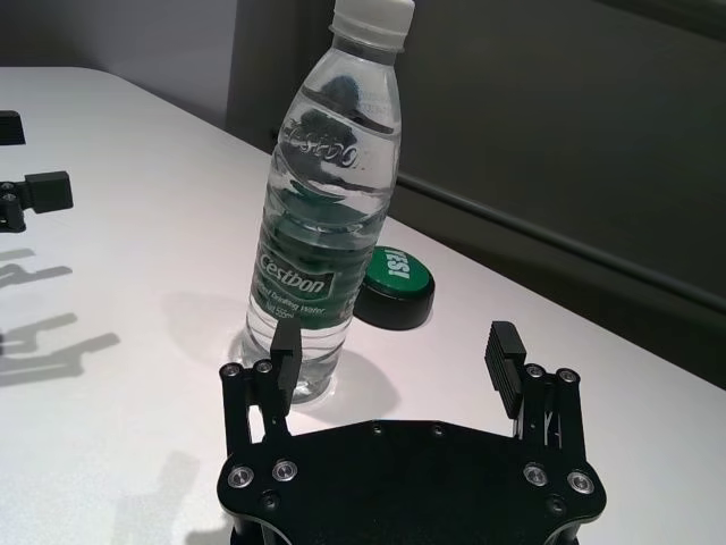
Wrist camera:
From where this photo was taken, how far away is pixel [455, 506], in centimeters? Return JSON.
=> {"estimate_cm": 9.6}
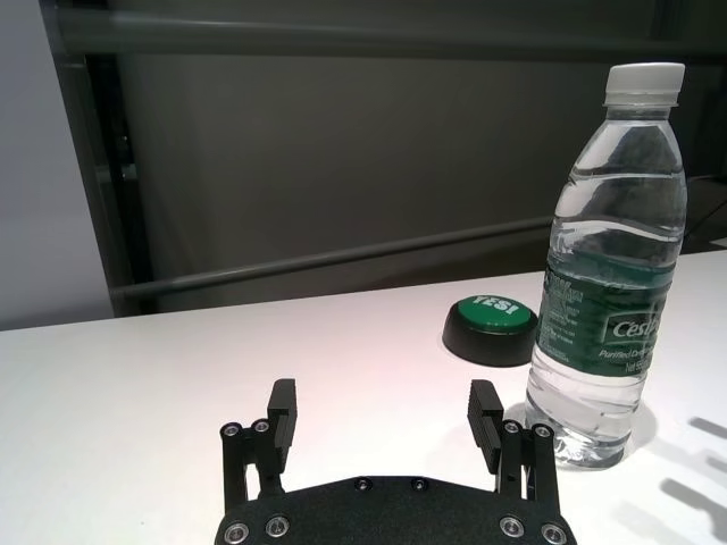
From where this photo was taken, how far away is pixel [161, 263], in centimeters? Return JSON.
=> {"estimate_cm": 92.5}
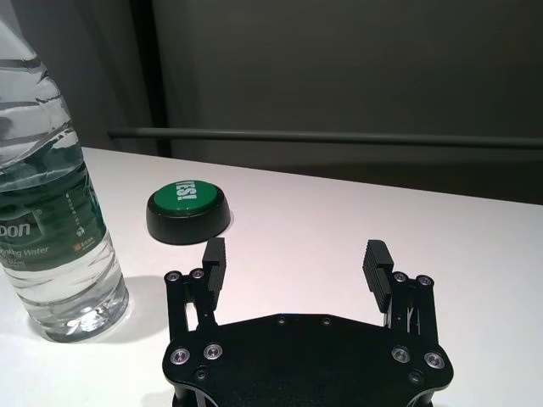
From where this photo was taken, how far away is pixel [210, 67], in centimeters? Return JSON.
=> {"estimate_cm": 90.3}
